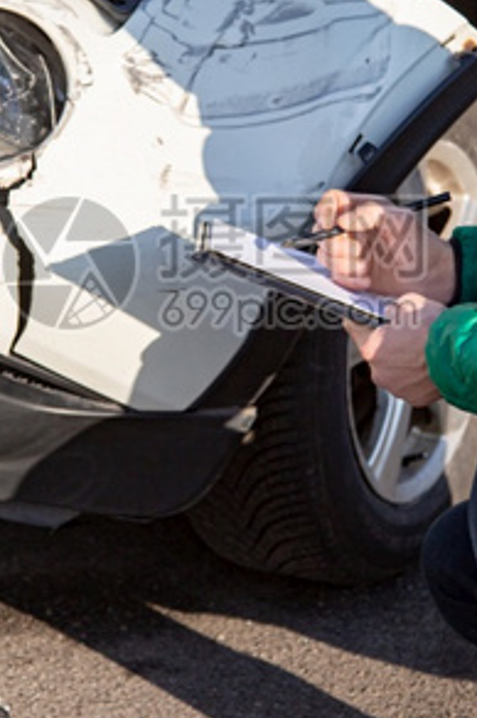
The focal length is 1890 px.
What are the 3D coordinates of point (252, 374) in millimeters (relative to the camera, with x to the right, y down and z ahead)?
(18, 22, 2599)

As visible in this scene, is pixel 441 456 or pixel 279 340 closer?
pixel 279 340

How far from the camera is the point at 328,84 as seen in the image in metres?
2.57

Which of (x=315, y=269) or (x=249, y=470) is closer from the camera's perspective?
(x=315, y=269)

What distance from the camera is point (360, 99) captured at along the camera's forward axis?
2.60m

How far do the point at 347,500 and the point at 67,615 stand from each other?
20.0 inches

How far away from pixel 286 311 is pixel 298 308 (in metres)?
0.02

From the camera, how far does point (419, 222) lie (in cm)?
248

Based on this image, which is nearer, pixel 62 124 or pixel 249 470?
pixel 62 124

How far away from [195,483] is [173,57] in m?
0.60

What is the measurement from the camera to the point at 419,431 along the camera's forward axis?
127 inches

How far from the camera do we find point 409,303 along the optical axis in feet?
7.56

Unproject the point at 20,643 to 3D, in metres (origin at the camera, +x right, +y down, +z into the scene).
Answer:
(-0.34, 0.44, 2.97)

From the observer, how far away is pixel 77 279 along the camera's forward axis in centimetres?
242

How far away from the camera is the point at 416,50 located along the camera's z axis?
269cm

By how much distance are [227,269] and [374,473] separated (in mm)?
694

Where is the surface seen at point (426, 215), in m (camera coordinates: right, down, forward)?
(0.28, -0.21, 2.78)

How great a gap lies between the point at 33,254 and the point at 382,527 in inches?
35.5

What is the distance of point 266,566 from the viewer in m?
3.07

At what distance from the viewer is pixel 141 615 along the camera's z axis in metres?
3.09

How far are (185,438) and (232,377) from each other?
0.35ft
